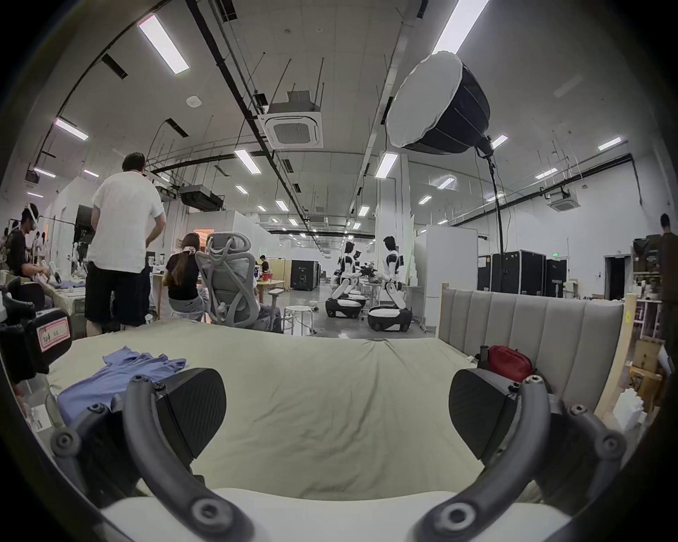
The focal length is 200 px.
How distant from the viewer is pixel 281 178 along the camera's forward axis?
5432 millimetres

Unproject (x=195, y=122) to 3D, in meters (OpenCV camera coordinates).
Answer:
(-4.297, -4.437, 3.866)

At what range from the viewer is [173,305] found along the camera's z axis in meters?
1.458

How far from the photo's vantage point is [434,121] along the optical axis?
81.0cm

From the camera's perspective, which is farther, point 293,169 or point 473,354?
point 293,169

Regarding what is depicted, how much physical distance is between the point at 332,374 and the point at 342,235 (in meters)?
7.698

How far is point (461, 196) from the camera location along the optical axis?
7001mm

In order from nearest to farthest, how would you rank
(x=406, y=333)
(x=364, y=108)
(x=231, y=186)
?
(x=406, y=333)
(x=364, y=108)
(x=231, y=186)

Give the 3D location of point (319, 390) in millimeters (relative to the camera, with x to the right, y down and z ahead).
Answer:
(-68, 414, 617)

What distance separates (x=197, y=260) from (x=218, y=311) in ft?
1.375

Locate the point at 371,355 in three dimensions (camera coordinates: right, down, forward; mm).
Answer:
(168, 431, 970)

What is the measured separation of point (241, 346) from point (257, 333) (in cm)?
25.9

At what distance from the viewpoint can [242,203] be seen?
7619 millimetres

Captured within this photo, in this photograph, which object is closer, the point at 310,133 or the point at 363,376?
the point at 363,376

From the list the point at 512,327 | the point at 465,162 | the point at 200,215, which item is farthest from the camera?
the point at 200,215

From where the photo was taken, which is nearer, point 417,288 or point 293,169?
point 417,288

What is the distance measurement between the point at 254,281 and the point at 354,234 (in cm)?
686.3

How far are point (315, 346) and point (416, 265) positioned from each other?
10.666 feet

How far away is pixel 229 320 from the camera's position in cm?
133.3

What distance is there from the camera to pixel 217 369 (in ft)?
2.095

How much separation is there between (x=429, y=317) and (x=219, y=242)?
3.153 m

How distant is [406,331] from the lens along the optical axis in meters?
3.007

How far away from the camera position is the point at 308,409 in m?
0.504
